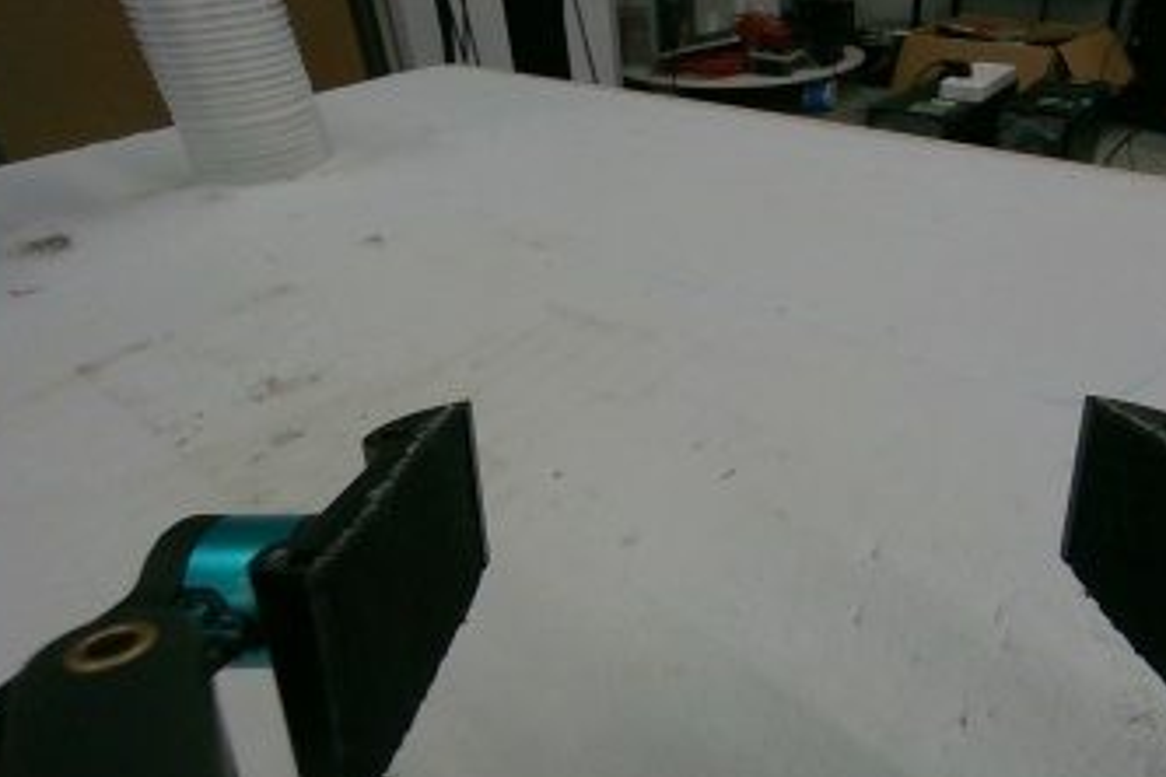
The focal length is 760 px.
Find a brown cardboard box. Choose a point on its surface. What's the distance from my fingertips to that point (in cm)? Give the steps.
Where the fingertips would meet: at (751, 466), depth ≈ 11.2 cm
Brown cardboard box: at (1045, 50), depth ≈ 140.4 cm
Ahead = object depth - fingertip depth = 140.4 - 11.2 = 129.2 cm
Right of the fingertips ≈ 65.1 cm
Down from the fingertips ≈ -67.9 cm
Straight-line distance = √(ahead² + right² + down²) = √(129.2² + 65.1² + (-67.9)²) = 159.8 cm
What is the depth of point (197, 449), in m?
0.210
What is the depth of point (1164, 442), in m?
0.080
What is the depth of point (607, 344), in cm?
24.4
